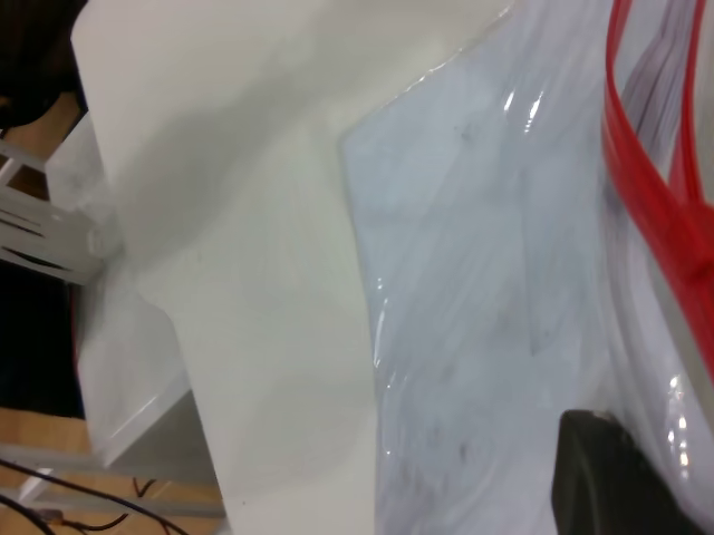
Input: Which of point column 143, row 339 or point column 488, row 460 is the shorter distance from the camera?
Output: point column 488, row 460
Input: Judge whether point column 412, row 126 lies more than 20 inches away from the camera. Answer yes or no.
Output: no
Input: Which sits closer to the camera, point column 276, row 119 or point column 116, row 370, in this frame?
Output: point column 276, row 119
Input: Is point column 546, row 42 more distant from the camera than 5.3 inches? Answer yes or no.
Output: yes
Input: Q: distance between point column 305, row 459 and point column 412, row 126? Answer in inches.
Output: 7.2 inches
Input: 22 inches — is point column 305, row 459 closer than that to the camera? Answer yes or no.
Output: yes
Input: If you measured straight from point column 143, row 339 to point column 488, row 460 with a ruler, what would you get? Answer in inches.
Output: 33.0 inches
